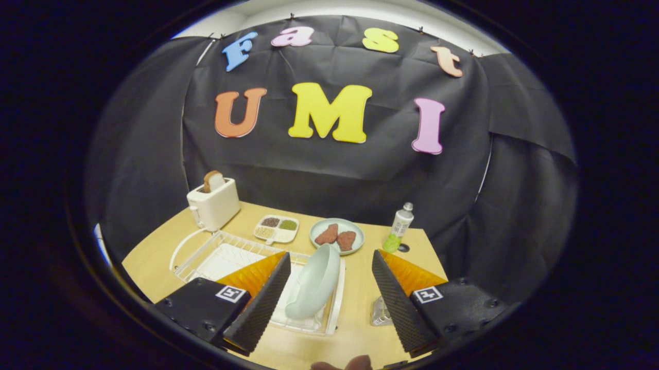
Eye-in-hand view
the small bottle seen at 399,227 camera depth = 20 inches
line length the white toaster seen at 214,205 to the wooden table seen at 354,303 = 23 inches
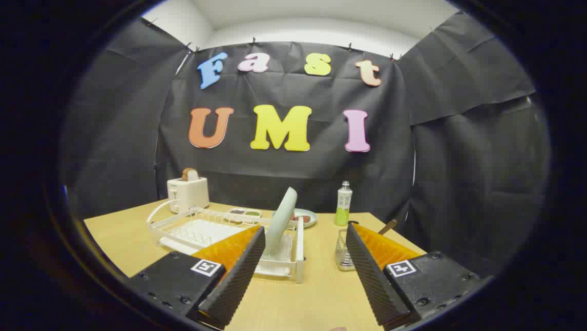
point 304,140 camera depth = 37 inches
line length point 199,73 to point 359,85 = 47 inches
